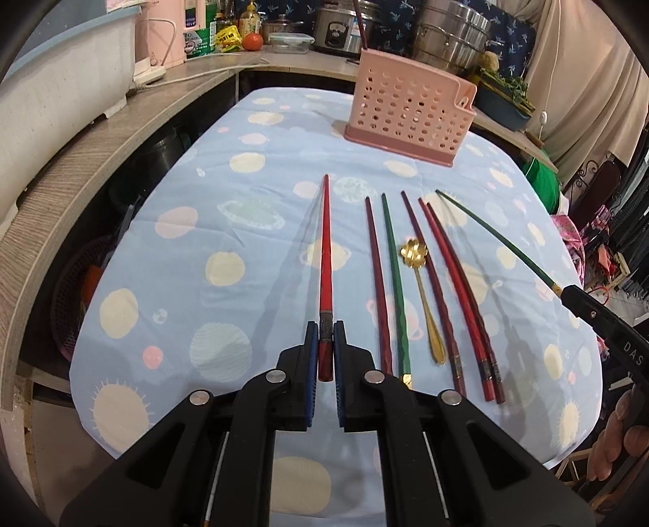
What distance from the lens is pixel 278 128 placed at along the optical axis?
342 millimetres

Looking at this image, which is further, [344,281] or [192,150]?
[192,150]

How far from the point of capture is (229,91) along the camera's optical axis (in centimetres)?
50.8

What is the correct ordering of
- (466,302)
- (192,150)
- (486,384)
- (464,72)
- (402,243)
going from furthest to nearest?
(464,72) > (192,150) > (402,243) > (466,302) > (486,384)

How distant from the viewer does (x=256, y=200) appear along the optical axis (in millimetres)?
247

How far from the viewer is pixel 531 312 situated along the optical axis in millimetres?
217

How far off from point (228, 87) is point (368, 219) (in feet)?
1.832

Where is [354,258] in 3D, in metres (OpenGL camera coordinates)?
(0.026, 0.004, -0.224)

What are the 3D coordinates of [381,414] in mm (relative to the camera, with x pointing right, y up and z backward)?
(16, -44, -62)

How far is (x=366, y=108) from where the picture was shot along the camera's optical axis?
0.301 m

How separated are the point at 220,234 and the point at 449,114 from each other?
1.108ft

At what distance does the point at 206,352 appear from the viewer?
0.159m

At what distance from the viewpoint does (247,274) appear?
200 millimetres

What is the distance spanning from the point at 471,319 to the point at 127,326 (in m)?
0.304

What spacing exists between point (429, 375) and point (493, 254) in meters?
0.180

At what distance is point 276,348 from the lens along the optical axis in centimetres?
17.0

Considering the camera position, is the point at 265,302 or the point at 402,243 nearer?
the point at 265,302

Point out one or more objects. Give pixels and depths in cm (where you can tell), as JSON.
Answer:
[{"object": "thin green stick", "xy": [499, 237]}, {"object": "gold flower-bowl spoon", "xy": [420, 280], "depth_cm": 22.1}, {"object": "pink perforated utensil basket", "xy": [406, 109], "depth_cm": 29.0}, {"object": "pink appliance", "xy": [162, 37]}, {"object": "red chopstick", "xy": [325, 250]}]
